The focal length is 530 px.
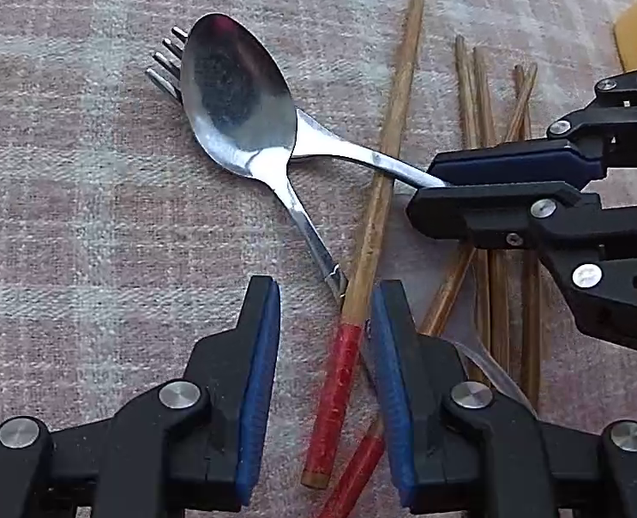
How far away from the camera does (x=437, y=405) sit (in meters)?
0.082

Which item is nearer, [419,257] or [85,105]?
[85,105]

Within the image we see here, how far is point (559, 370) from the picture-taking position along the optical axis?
0.190m

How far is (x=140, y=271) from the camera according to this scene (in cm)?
14.3

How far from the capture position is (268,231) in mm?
160

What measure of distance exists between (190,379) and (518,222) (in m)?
0.099

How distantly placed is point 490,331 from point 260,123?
0.350ft

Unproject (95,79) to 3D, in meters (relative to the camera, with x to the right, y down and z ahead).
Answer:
(-0.070, -0.054, 0.147)

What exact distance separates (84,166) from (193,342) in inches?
2.35

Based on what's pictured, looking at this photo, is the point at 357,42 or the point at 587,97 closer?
the point at 357,42

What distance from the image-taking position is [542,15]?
23.8cm

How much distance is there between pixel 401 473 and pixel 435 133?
0.475 feet

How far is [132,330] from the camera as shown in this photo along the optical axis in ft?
0.457

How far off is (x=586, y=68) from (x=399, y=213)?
0.156 m

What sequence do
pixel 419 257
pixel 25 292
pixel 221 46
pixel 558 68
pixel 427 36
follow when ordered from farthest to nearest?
pixel 558 68
pixel 427 36
pixel 419 257
pixel 221 46
pixel 25 292

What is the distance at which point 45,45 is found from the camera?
14.2 cm

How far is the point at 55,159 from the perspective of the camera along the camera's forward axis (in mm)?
139

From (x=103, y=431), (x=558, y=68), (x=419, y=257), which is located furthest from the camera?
(x=558, y=68)

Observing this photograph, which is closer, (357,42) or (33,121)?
(33,121)

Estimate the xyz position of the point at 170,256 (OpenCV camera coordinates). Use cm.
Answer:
(-4.2, 0.0, 14.7)

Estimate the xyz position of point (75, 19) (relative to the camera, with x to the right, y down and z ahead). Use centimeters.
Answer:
(-8.1, -7.6, 14.7)

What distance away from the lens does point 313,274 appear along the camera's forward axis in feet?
0.532

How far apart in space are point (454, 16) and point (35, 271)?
195 millimetres
